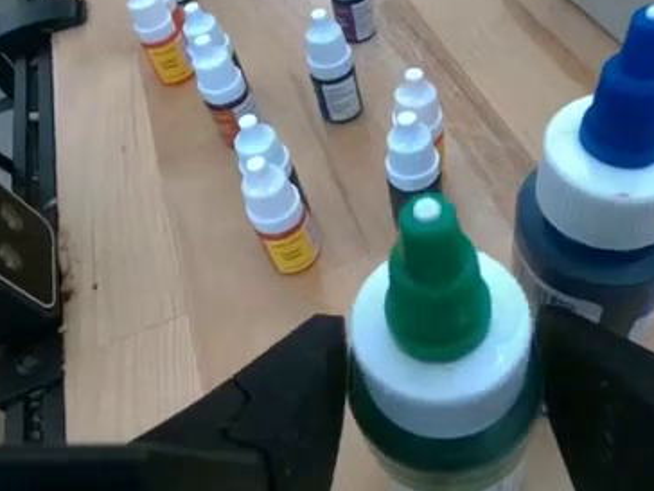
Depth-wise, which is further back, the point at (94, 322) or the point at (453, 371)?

Ranking the point at (94, 322) and the point at (453, 371) by depth, the farther comes out as the point at (94, 322).

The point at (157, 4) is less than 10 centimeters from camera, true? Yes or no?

No

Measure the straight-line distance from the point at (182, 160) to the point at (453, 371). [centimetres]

Going straight from the point at (182, 160) to the point at (453, 371) covers 20.4 centimeters.

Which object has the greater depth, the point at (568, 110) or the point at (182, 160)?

Comparing how far the point at (568, 110) and the point at (182, 160) are from the camera, the farther is the point at (182, 160).

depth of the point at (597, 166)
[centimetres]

The depth of the point at (597, 166) is 9.5 centimeters.

